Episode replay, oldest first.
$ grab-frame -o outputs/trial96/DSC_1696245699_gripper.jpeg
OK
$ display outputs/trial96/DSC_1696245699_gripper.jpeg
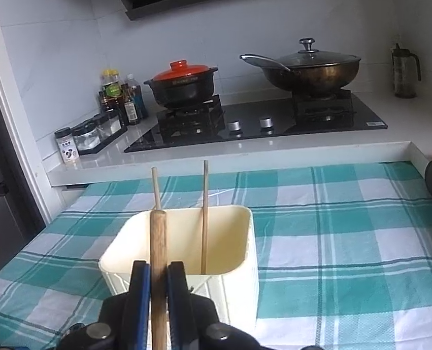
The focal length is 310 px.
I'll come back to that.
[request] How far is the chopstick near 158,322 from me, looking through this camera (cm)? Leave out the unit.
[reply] 11.0
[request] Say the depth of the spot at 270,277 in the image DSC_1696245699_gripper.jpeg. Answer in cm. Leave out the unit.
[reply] 42.9
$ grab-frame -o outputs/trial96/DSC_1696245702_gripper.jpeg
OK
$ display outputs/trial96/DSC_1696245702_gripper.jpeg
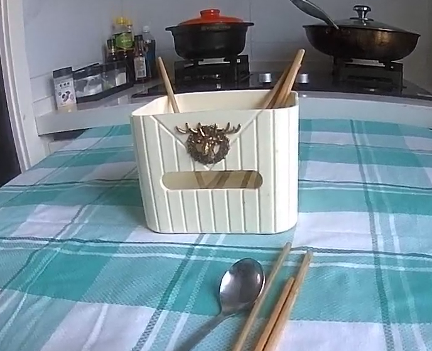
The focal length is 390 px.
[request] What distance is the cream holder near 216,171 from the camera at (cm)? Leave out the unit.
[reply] 36.7
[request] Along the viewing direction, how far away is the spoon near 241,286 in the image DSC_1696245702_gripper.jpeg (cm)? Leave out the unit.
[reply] 27.8
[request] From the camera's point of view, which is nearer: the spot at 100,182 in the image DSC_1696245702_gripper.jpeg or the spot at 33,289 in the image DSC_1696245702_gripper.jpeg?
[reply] spot at 33,289 in the image DSC_1696245702_gripper.jpeg
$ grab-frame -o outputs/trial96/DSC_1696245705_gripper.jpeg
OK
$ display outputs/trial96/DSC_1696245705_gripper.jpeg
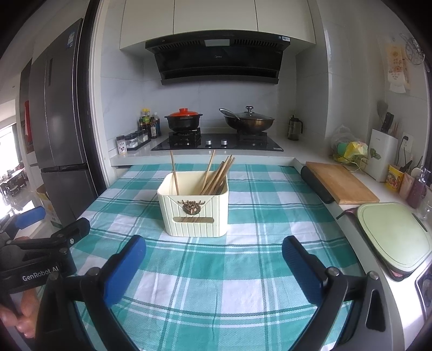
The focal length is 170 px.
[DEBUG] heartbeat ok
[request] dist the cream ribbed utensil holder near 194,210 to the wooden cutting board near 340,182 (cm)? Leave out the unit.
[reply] 51.7
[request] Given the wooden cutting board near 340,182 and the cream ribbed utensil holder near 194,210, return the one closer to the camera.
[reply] cream ribbed utensil holder
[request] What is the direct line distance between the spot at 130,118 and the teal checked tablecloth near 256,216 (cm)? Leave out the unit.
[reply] 108.0
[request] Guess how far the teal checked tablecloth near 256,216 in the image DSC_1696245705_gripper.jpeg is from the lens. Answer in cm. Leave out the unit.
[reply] 47.2
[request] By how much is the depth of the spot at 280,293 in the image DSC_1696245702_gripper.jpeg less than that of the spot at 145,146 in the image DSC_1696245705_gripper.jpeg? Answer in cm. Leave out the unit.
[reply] 75.5
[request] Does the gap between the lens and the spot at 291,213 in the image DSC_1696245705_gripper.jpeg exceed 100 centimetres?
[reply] No.
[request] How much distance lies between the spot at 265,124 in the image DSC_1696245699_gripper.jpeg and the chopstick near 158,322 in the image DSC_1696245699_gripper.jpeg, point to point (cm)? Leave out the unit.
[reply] 76.4
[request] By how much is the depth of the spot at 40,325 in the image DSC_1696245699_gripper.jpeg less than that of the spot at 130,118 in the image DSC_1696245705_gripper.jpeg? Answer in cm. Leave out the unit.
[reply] 63.9
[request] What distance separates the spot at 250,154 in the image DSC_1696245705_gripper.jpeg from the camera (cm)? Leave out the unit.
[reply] 79.7
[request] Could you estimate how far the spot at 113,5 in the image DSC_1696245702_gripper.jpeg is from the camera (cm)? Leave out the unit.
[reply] 131.2
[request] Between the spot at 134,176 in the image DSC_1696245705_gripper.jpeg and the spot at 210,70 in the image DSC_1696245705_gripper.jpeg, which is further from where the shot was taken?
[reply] spot at 210,70 in the image DSC_1696245705_gripper.jpeg
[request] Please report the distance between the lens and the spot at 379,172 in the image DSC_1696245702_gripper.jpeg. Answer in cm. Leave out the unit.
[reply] 51.5
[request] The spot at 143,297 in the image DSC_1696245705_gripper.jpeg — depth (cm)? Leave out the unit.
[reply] 24.9
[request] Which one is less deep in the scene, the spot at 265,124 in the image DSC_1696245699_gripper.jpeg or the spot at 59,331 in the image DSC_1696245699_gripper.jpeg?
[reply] spot at 59,331 in the image DSC_1696245699_gripper.jpeg
